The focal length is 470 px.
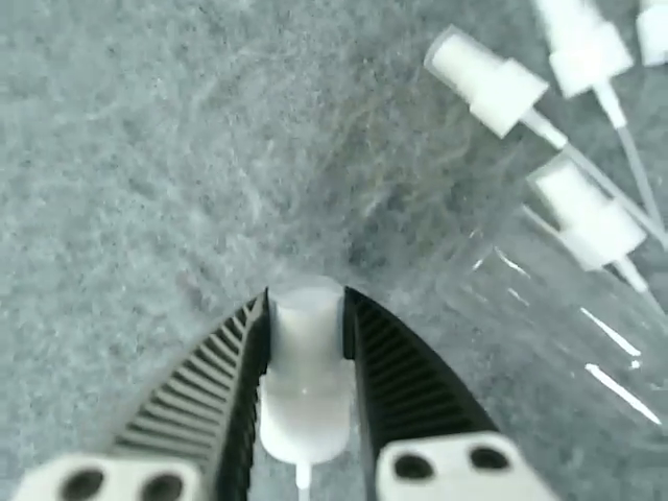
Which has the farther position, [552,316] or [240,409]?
[552,316]

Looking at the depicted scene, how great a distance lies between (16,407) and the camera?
0.657 feet

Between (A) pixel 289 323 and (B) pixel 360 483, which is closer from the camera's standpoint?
(A) pixel 289 323

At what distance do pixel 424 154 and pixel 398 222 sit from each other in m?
0.03

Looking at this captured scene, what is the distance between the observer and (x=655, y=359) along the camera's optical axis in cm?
17.1

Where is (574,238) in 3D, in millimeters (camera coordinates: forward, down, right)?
(161, -6, 83)

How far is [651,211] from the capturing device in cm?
16.8

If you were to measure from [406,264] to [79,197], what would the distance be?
133mm

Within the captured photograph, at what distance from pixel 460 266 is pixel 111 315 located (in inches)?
5.54

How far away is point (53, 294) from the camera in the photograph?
7.67 inches

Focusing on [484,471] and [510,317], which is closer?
[484,471]

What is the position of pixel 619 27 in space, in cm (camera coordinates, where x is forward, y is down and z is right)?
(16.5, -8.0, 10.1)

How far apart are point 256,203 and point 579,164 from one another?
0.392 feet

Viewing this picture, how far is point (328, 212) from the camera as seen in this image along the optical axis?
18.0cm

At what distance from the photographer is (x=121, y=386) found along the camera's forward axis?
194 millimetres

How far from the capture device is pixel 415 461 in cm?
7.7

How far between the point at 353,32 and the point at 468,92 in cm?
4.8

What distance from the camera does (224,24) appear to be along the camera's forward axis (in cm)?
18.0

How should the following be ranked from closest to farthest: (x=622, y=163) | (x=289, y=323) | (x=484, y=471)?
(x=484, y=471), (x=289, y=323), (x=622, y=163)

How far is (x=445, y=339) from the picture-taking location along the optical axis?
17.9 cm

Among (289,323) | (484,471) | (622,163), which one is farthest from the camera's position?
(622,163)

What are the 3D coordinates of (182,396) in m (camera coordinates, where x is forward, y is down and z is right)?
(0.092, 0.028, -0.029)

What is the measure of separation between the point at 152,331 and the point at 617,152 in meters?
0.19
